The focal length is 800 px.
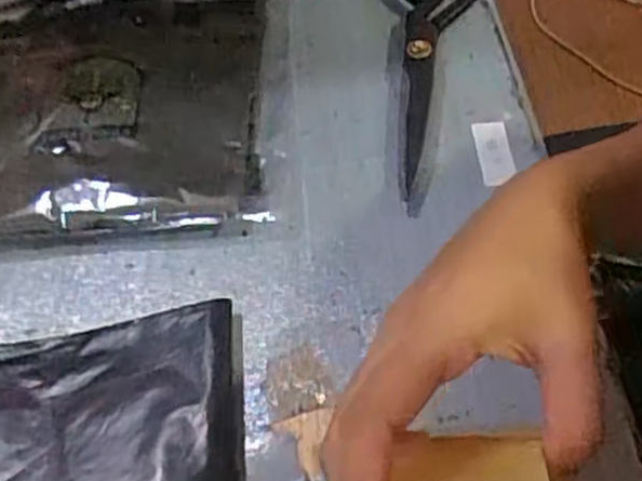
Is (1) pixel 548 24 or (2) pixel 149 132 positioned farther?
(1) pixel 548 24

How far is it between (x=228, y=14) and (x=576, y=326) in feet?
1.299

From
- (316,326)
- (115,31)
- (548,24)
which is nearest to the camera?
(316,326)

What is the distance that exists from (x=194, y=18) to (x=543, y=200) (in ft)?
1.151

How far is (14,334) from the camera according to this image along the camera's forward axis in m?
0.447

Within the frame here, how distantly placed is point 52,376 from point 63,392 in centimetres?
1.2

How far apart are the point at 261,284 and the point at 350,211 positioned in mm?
66

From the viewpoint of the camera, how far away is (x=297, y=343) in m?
0.419

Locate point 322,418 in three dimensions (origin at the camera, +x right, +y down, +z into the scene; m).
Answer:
(0.002, 0.084, 0.393)

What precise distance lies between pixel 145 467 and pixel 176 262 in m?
0.118

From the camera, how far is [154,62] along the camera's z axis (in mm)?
535

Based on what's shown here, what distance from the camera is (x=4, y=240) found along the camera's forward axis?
0.472 m

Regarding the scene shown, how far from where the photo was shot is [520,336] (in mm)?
258

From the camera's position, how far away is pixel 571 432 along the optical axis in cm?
25.0

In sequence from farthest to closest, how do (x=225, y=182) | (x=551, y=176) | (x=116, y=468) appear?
1. (x=225, y=182)
2. (x=116, y=468)
3. (x=551, y=176)

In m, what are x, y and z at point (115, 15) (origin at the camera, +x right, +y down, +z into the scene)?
(-0.145, -0.161, 0.576)

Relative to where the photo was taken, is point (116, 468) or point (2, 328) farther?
point (2, 328)

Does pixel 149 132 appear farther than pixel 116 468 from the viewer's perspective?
Yes

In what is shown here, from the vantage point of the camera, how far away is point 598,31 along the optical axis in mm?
1459

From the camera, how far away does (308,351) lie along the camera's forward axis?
0.416m

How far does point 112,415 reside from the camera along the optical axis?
396 mm

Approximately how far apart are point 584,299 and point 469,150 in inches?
8.91

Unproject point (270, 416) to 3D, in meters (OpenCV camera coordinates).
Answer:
(-0.022, 0.083, 0.396)
